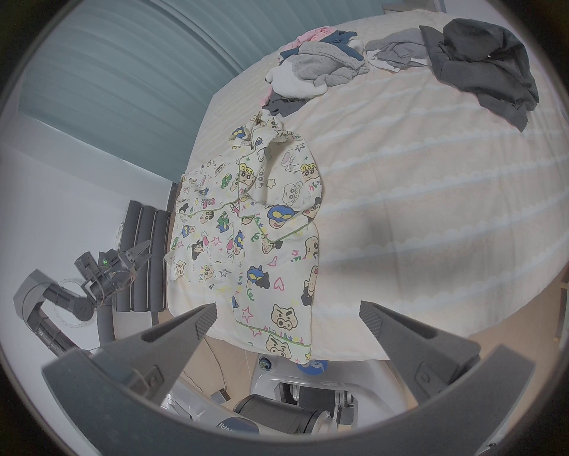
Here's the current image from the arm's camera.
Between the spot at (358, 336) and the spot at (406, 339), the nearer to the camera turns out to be the spot at (406, 339).
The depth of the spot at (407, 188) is 7.2 in.
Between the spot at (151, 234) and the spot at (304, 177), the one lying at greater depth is the spot at (151, 234).
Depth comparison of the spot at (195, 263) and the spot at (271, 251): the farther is the spot at (195, 263).
